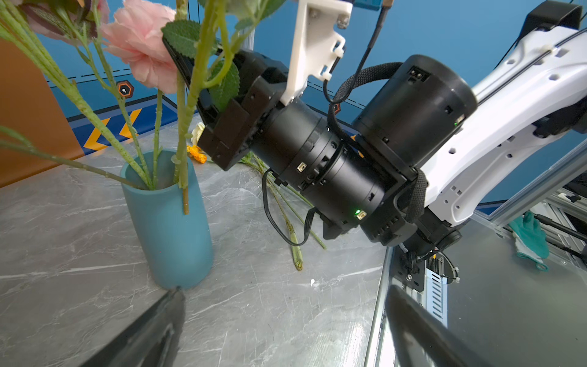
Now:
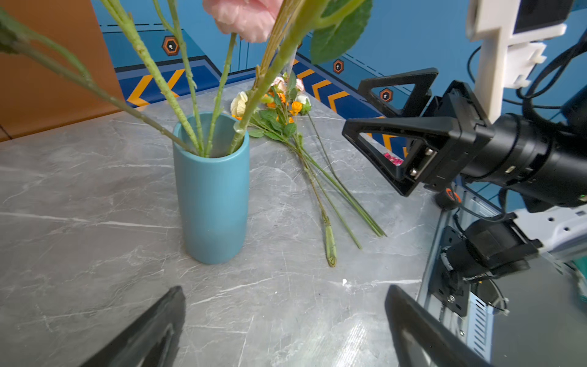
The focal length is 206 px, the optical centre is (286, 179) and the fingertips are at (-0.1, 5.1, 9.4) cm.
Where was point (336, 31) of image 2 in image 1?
[223, 88]
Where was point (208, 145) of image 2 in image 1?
[154, 180]
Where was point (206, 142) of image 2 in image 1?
[152, 177]
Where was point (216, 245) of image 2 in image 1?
[183, 271]
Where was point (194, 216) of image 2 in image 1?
[154, 246]
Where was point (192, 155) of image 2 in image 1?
[140, 191]
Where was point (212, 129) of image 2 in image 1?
[155, 166]
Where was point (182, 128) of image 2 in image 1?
[129, 168]
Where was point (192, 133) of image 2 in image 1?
[140, 170]
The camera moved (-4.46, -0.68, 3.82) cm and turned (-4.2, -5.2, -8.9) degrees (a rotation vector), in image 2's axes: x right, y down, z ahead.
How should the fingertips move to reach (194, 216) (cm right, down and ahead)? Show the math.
In image 1: (154, 246)
Lens distortion: small
Without the rotation = (154, 246) rotated by (4.2, 5.2, 8.9) degrees = (174, 208)
Parallax in x = 174 − 194 = -20 px
Pixels from centre = 174 − 286 = -112 px
Depth = (focal length × move right − pixels from centre × move ahead) / parallax = (206 × (-4.46) − (-112) × 3.82) / (-20) = (-918.76 − (-427.84)) / (-20) = -490.92 / (-20) = 24.5 cm
Right of the camera ≈ -10.9 cm
Down from the camera ≈ 4.2 cm
From the fingertips = (right, down, depth) − fingertips = (-10.9, 4.2, 24.5) − (-0.1, 5.1, 9.4) = (-10.8, -0.9, 15.1) cm
If I closed now, would that point be between the fingertips? no
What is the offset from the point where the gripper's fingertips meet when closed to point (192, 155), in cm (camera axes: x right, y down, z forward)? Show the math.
In image 1: (140, 191)
Lens distortion: small
Without the rotation = (140, 191) rotated by (4.2, 5.2, 8.9) degrees = (167, 156)
Parallax in x = 167 − 192 = -25 px
Pixels from centre = 167 − 286 = -119 px
Depth = (focal length × move right − pixels from centre × move ahead) / parallax = (206 × (-4.46) − (-119) × 3.82) / (-25) = (-918.76 − (-454.58)) / (-25) = -464.18 / (-25) = 18.6 cm
Right of the camera ≈ -8.4 cm
Down from the camera ≈ -2.0 cm
From the fingertips = (right, down, depth) − fingertips = (-8.4, -2.0, 18.6) − (-0.1, 5.1, 9.4) = (-8.3, -7.1, 9.2) cm
If I closed now, would that point be between the fingertips? no
